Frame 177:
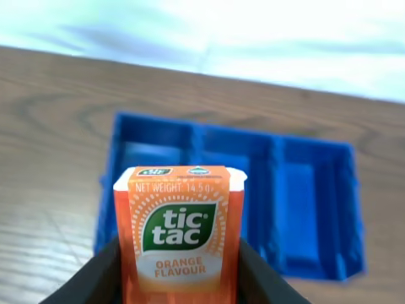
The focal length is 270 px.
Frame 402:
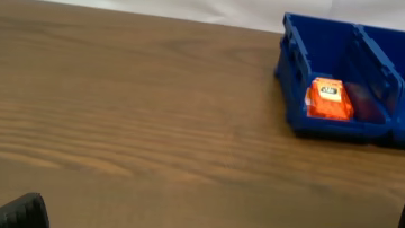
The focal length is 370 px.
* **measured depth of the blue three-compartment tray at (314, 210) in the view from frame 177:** 407 mm.
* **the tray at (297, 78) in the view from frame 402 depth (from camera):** 418 mm.
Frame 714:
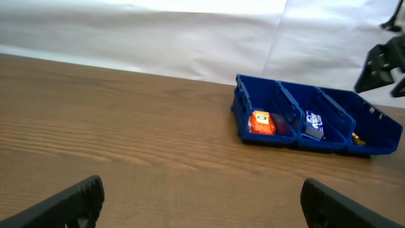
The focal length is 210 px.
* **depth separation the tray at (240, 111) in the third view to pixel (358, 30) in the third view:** 128 mm.
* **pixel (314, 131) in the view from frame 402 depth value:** 396 mm.
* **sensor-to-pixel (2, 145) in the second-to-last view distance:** 337 mm.
